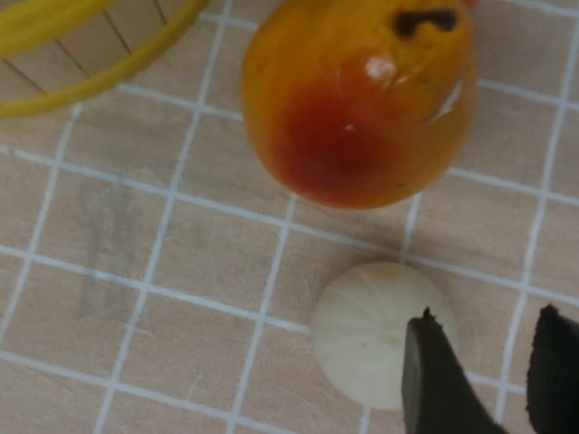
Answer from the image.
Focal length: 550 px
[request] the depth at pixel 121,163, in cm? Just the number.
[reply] 23.0
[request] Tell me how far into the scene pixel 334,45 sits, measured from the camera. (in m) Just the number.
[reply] 0.154
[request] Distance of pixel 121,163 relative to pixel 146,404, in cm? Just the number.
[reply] 9.9
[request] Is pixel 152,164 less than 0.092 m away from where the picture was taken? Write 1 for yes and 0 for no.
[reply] 0
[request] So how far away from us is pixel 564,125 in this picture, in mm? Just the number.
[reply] 234
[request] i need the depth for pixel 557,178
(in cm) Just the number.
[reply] 23.0
